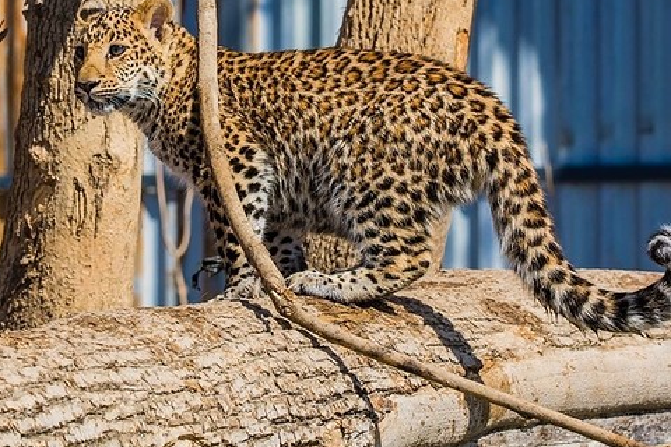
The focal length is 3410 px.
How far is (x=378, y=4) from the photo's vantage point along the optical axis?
1328 cm

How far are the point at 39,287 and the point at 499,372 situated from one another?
2564mm

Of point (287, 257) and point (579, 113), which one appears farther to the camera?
point (579, 113)

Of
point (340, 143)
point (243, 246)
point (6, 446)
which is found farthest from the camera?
point (340, 143)

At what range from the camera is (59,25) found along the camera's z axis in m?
12.6

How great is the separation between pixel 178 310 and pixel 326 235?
310 centimetres

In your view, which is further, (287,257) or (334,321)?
(287,257)

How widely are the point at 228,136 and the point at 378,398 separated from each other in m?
2.55

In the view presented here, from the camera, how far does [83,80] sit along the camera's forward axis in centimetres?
1220

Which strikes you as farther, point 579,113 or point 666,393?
point 579,113

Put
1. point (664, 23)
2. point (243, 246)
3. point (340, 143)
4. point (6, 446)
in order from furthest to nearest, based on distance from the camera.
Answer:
point (664, 23), point (340, 143), point (243, 246), point (6, 446)

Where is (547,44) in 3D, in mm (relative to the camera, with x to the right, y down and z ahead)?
(1219, -1034, 19647)

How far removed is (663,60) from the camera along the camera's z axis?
1931cm

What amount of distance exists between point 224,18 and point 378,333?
33.6ft

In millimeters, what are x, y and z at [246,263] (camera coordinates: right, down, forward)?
(-310, 139, 11937)

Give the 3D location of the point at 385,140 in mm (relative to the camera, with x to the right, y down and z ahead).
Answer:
(163, -274, 11243)

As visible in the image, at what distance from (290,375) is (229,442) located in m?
0.58

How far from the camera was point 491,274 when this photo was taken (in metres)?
12.1

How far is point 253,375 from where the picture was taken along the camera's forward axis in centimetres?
935

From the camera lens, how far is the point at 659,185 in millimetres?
19384

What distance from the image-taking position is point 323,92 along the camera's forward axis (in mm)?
11683

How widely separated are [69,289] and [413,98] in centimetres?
183

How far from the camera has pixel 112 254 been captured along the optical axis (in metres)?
12.6
